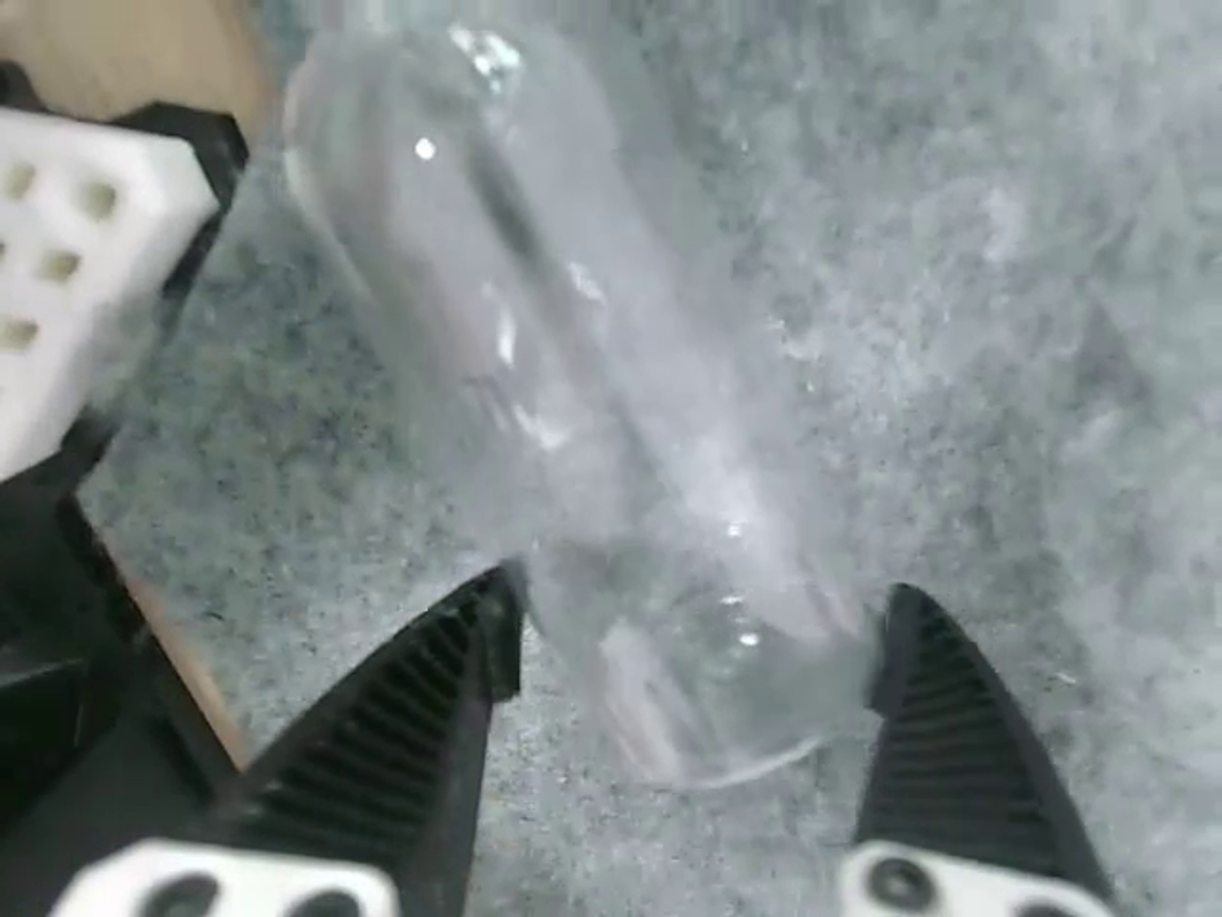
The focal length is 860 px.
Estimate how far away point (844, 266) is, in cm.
12.6
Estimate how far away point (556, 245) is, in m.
0.124
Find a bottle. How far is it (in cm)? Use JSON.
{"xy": [592, 390], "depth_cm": 13.1}
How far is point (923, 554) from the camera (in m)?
0.140
